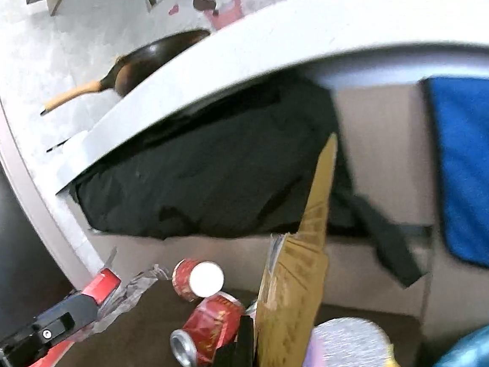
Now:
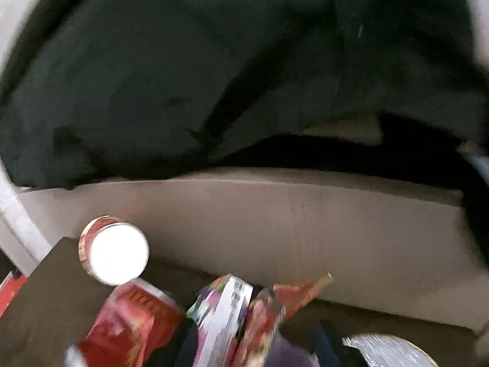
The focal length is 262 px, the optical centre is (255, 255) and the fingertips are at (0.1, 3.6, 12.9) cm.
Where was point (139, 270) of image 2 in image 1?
[219, 288]
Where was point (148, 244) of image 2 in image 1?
[223, 273]
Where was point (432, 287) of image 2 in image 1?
[375, 291]
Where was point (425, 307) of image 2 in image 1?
[374, 303]
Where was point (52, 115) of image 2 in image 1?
[161, 197]
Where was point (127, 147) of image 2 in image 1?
[215, 221]
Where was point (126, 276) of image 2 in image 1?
[211, 292]
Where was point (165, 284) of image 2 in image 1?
[234, 296]
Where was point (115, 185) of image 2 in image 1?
[198, 239]
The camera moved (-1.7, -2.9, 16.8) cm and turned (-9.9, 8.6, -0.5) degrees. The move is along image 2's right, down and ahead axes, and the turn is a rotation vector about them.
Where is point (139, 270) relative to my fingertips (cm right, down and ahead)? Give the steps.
Match in image 1: (219, 288)
Lens distortion: too large to triangulate
Estimated depth ≈ 20.0 cm
Right of the camera ≈ -9.5 cm
Down from the camera ≈ 1.2 cm
Offset = (right, down, depth) - fingertips = (-9.5, 1.2, 20.0) - (0.1, 3.6, 12.9) = (-9.6, -2.4, 7.1) cm
Would closing now pinch that exact spot? no
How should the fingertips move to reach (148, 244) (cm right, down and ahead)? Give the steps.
Match in image 1: (223, 273)
Lens distortion: too large to triangulate
Estimated depth ≈ 26.4 cm
Right of the camera ≈ -11.5 cm
Down from the camera ≈ -1.2 cm
Offset = (right, down, depth) - fingertips = (-11.5, -1.2, 26.4) - (0.1, 3.6, 12.9) = (-11.6, -4.8, 13.5) cm
Would closing now pinch that exact spot? no
